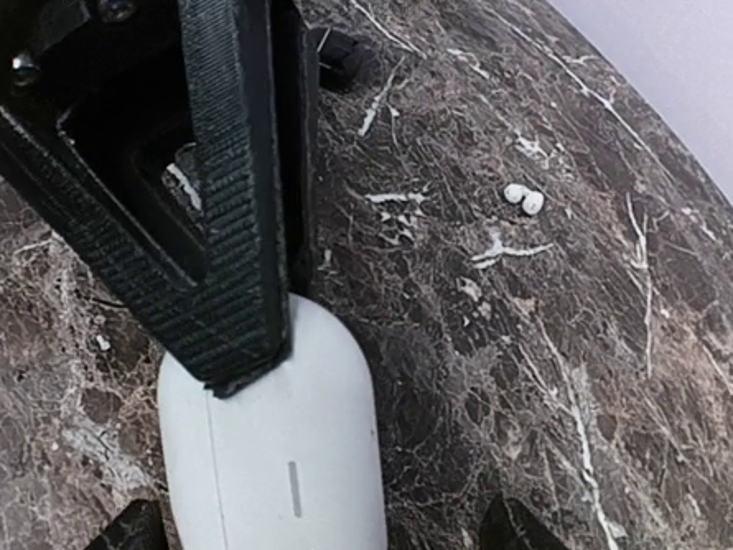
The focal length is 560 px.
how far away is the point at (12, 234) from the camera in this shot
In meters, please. 0.236
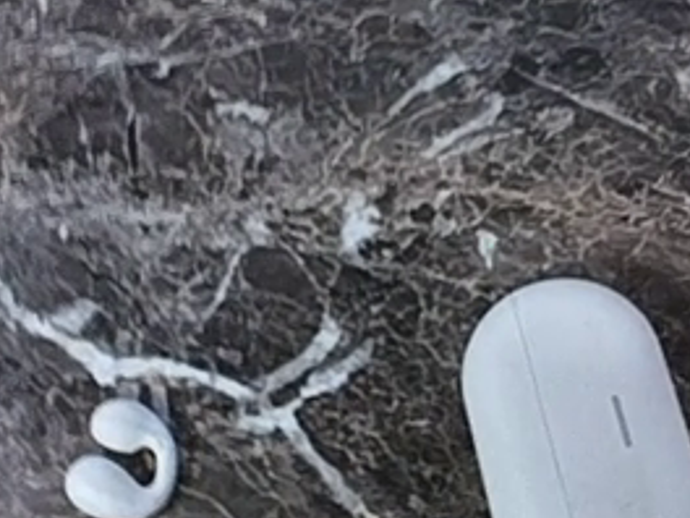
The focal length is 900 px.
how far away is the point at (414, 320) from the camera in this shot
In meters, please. 0.197
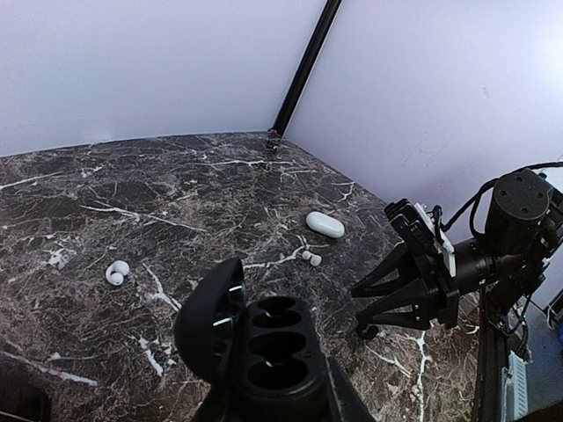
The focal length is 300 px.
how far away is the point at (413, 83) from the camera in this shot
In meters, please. 0.702
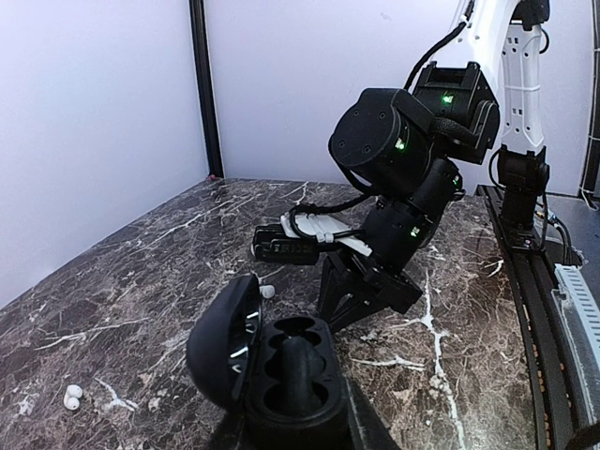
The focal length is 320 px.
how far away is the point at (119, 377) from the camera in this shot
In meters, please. 0.273
